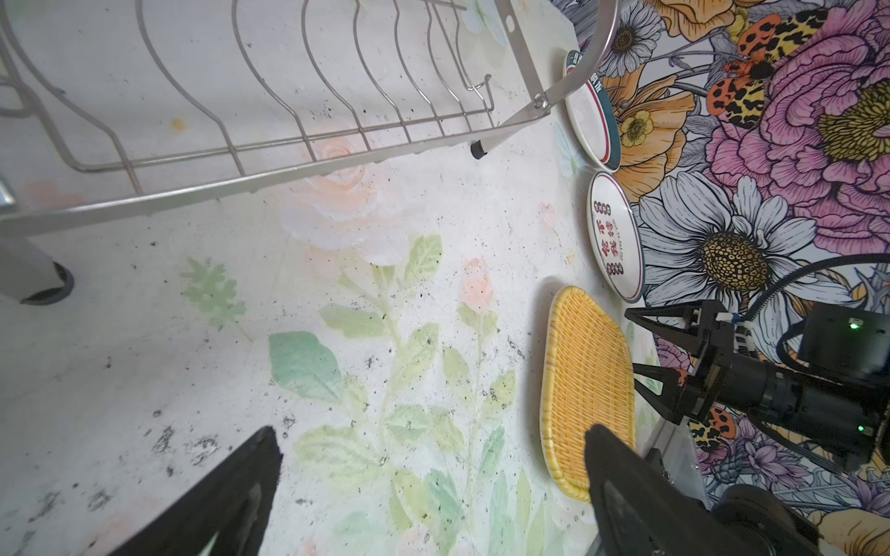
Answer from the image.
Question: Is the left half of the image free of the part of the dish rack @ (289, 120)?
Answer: No.

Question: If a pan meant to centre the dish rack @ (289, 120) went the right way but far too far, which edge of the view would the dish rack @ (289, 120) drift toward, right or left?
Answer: Right.

